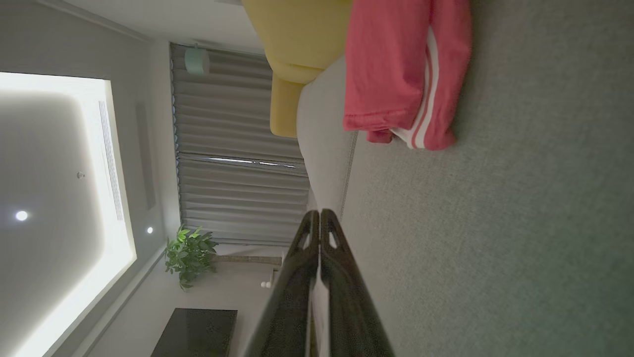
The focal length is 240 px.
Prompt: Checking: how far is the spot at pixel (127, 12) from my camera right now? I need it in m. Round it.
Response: The depth is 1.84m.

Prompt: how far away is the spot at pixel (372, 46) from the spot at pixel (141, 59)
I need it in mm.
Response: Looks like 3848mm.

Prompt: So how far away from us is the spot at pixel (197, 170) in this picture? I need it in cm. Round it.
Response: Roughly 372cm from the viewpoint.

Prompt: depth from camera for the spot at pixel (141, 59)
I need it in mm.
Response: Roughly 2921mm from the viewpoint.

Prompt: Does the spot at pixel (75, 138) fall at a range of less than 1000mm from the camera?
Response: No.

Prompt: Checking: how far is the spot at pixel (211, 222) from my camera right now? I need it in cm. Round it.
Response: 406cm.

